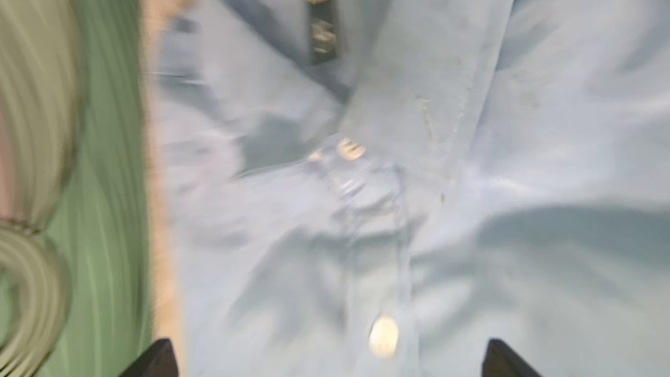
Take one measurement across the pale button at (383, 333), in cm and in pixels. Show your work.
Real span ~ 1.7 cm
Edges: (379, 357), (387, 316)
Span in the image = sqrt((387 - 379)**2 + (357 - 316)**2) = 42 px
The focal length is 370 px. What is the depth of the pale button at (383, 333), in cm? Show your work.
Depth = focal length * real span / span in the image = 370 * 1.7 / 42 = 15.0 cm
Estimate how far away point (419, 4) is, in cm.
14.1
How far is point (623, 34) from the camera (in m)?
0.130
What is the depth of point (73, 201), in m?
0.270
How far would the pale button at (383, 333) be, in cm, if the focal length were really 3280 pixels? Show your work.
Depth = focal length * real span / span in the image = 3280 * 1.7 / 42 = 132.8 cm
